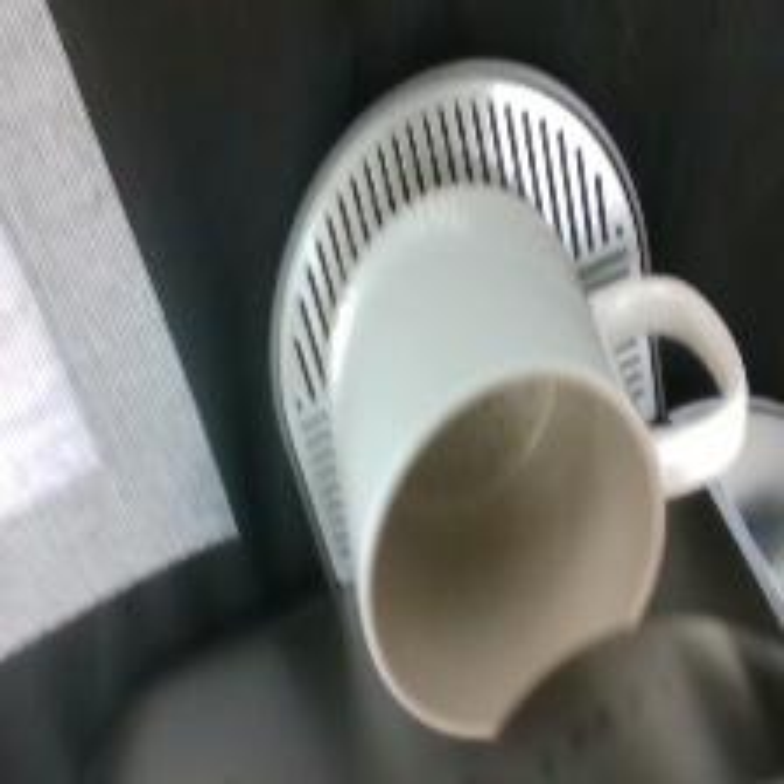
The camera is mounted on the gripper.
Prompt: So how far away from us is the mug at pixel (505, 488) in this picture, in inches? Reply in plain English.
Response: From the lens, the mug at pixel (505, 488) is about 13.5 in away.

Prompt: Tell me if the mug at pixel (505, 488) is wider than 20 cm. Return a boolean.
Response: false

